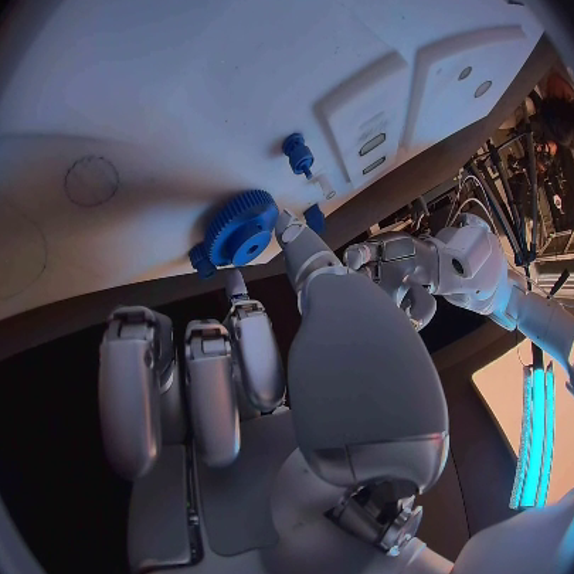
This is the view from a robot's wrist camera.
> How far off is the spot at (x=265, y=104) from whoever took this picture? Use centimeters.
7 cm
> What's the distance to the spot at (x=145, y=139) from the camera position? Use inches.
2 in
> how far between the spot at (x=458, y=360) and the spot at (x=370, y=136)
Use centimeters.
308 cm
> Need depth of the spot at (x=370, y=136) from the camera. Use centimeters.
11 cm
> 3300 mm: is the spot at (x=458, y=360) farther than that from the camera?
No
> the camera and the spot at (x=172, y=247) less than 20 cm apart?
Yes
